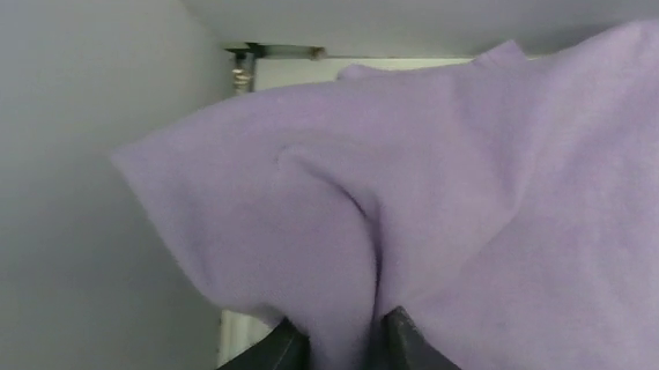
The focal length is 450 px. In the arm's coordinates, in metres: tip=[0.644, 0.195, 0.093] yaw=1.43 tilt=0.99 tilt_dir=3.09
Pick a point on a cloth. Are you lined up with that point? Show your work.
Cloth: pixel (543, 206)
Spot straight below the gripper: (352, 312)
Error right in the picture ≈ 0.071 m
Error up in the picture ≈ 0.041 m
Picture right, in the arm's axes = (cos(yaw), sin(yaw)) = (cos(1.43), sin(1.43)) = (0.140, 0.990)
Picture up, in the arm's axes = (-sin(yaw), cos(yaw)) = (-0.990, 0.140)
Move = error right * picture right + error up * picture up = 0.071 * (0.140, 0.990) + 0.041 * (-0.990, 0.140) = (-0.031, 0.076) m
Goal = tip + move = (0.644, 0.195) + (-0.031, 0.076) = (0.613, 0.271) m
Length of the move = sqrt((-0.031)^2 + 0.076^2) = 0.082 m
Lined up (within 0.02 m)? 0.082 >= 0.02, so no
